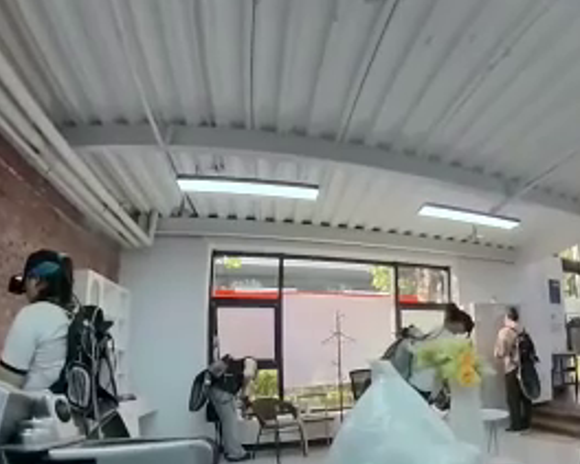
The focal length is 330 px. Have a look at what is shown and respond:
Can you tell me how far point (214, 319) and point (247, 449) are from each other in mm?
1760

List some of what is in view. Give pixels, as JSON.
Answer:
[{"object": "crumpled white plastic bag", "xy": [396, 434]}]

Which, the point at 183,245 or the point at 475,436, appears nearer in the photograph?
the point at 475,436

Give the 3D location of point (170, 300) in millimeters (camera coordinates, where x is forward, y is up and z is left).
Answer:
(4602, -825, 1605)

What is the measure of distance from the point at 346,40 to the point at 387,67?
0.33m

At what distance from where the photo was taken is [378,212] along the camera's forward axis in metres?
4.25

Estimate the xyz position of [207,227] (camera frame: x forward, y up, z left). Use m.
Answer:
(4.777, 0.073, 1.088)

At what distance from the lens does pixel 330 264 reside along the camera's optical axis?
491.0 cm

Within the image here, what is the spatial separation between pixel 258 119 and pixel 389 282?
3028 mm

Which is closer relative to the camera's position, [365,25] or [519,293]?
[365,25]

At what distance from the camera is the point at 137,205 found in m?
4.52

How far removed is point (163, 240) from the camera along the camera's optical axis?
4880 millimetres

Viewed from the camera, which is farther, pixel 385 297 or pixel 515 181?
pixel 385 297

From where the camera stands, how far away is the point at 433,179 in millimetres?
2963

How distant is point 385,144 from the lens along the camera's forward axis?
296.7 centimetres

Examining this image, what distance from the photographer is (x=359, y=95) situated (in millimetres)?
2482

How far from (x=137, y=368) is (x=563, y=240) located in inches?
235.38

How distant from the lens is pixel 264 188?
3133 millimetres
